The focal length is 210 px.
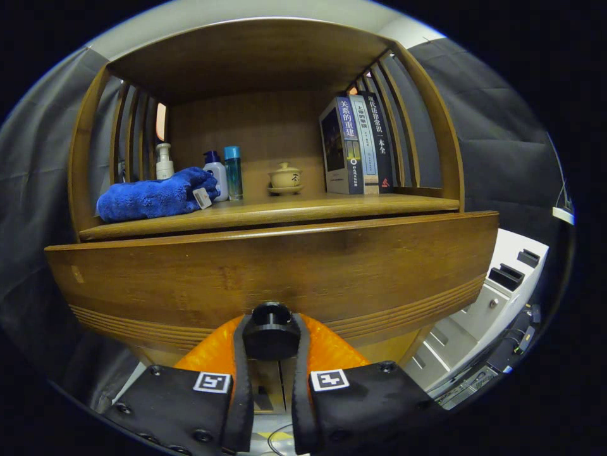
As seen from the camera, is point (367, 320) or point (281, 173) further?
point (281, 173)

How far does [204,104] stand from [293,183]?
1.358 ft

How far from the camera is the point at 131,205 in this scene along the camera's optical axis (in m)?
0.208

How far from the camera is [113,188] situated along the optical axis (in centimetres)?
20.8

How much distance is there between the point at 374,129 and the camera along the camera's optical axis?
378mm

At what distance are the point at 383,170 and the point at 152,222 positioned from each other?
425 mm

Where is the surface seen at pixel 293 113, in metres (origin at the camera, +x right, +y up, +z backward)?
(-0.014, 0.389, -0.524)

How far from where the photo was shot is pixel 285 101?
0.511 metres

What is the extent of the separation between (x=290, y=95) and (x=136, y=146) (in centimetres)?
46.3

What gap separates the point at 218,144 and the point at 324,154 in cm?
30.2

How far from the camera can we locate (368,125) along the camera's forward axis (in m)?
0.375

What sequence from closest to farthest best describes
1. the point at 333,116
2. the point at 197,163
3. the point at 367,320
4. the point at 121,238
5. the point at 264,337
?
the point at 264,337 < the point at 367,320 < the point at 121,238 < the point at 333,116 < the point at 197,163

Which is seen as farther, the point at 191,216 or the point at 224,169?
the point at 224,169

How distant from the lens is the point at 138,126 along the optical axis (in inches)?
11.96

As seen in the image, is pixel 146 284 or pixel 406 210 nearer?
pixel 146 284

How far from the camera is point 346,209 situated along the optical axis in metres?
0.221

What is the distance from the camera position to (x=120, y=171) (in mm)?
266

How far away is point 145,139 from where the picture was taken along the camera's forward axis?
341 millimetres

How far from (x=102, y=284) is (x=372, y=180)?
47.0cm

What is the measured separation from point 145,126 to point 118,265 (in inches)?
17.36

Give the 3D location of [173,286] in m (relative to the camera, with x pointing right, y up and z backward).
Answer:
(-0.098, -0.051, -0.130)

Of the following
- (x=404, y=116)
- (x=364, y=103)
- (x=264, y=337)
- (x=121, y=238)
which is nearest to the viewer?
(x=264, y=337)

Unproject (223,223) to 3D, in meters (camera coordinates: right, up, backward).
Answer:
(-0.083, 0.006, -0.205)
